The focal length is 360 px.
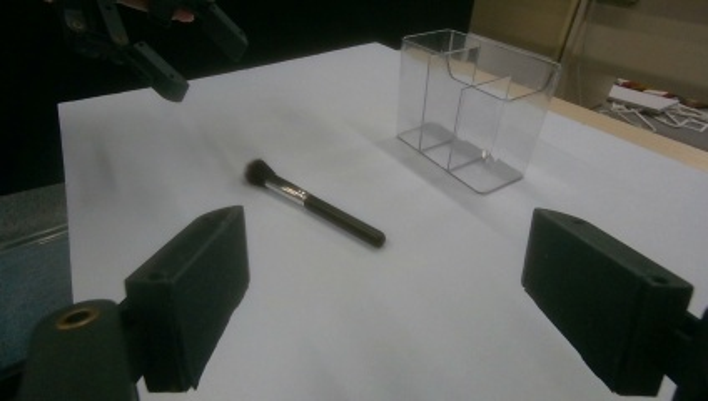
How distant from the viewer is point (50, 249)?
36.8 centimetres

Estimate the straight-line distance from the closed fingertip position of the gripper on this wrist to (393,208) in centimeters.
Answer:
19.0

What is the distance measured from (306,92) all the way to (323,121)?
0.084m

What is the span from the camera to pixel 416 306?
22.6 centimetres

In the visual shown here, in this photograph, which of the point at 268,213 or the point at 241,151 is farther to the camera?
the point at 241,151

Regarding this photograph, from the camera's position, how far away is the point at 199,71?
1058 millimetres

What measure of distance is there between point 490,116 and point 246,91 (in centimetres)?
33.7

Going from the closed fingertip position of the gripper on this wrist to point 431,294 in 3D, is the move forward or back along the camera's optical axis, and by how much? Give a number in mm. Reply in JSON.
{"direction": "forward", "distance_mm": 121}

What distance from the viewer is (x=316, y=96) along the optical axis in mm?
476

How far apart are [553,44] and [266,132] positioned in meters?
1.657

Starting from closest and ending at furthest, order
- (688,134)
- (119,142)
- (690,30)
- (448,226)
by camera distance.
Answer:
(448,226)
(119,142)
(690,30)
(688,134)

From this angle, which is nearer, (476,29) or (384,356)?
(384,356)

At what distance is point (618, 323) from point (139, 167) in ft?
1.244

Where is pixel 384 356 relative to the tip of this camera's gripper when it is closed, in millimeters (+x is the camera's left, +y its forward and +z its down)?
(-9, 88, 80)

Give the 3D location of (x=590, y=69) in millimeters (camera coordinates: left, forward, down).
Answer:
(-991, 1508, -549)

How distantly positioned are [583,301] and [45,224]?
1.692 metres

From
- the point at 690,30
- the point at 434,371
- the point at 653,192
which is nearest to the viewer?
the point at 434,371

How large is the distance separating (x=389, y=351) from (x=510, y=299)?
86 millimetres

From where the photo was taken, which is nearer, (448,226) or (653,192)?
(448,226)

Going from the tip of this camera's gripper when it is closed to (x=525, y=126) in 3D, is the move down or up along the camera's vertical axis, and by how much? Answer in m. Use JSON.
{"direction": "up", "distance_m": 0.065}

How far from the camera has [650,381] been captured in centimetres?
7.1

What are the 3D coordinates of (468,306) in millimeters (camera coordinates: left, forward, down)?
(-72, 226, 66)

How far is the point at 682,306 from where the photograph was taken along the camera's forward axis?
6.5 cm

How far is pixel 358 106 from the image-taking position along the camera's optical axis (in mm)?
454

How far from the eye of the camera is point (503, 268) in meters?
0.250

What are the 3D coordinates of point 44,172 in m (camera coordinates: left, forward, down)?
(1.073, 1.250, -0.095)

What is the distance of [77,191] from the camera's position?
0.317 meters
